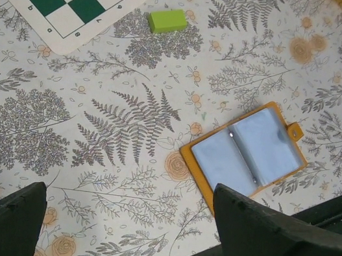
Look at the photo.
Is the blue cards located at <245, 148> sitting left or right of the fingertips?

Right

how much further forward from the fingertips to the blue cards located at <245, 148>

16.7cm

